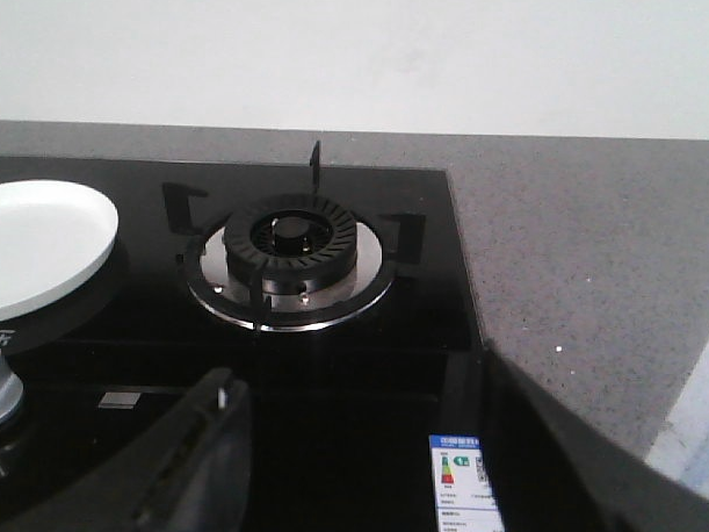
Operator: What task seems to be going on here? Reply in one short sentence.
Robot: The gripper seems to be working at a stove, perhaps to place or move something there, though it isn't clear exactly what.
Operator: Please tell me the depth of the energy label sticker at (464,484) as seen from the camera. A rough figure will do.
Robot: 328 mm.
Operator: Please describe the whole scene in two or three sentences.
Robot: A black gas hob with a round burner is set in a speckled grey countertop, with a plain white wall behind it. A round white item sits on the left side of the hob, and a label with coloured bars is stuck near the front. Blurry dark gripper fingers show at the bottom of the view.
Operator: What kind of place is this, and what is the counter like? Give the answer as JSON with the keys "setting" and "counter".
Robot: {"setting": "kitchen", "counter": "speckled grey"}
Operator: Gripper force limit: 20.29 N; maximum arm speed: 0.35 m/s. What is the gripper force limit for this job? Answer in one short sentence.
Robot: The gripper force limit is 20.29 N.
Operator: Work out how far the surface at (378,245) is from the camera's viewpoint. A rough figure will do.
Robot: 492 mm.
